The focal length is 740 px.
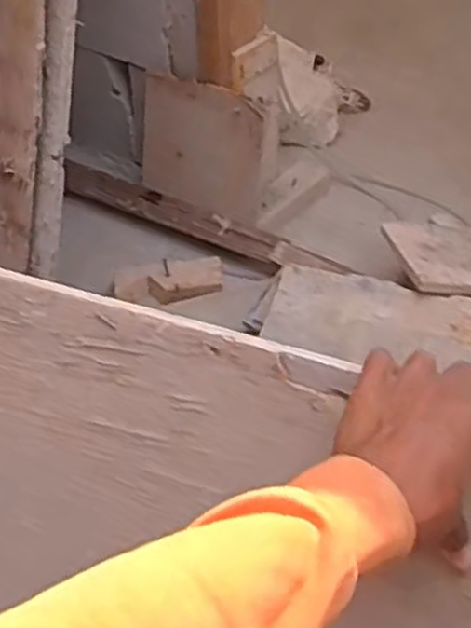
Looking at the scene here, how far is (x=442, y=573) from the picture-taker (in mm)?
529

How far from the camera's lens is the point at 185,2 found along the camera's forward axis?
0.972 meters

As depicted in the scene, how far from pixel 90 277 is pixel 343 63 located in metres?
0.761

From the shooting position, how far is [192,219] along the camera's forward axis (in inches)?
43.89

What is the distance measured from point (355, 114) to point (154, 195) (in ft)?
1.587

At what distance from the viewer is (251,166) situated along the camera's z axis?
1.039 m

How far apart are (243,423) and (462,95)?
1.114 m

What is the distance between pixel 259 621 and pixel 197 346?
220 millimetres

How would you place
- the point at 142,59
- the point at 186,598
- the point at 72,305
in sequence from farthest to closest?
the point at 142,59 > the point at 72,305 > the point at 186,598

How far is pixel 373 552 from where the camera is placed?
40.5 centimetres

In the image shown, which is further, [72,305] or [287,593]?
[72,305]

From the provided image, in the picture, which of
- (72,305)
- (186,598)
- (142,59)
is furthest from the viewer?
(142,59)

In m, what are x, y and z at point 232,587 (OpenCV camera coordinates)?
(-0.002, 0.115, 0.363)

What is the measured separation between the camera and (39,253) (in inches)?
33.34

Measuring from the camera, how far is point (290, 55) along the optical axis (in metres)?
1.346

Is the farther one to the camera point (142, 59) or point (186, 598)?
point (142, 59)

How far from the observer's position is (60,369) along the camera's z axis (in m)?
0.618

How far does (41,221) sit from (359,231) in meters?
0.507

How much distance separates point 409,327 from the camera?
35.14 inches

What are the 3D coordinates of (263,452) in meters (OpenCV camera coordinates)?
(0.019, 0.092, 0.565)

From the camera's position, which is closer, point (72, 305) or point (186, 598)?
point (186, 598)

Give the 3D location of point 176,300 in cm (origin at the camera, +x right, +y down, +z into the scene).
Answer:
(-8.2, -2.4, 104.4)

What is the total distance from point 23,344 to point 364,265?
1.818ft
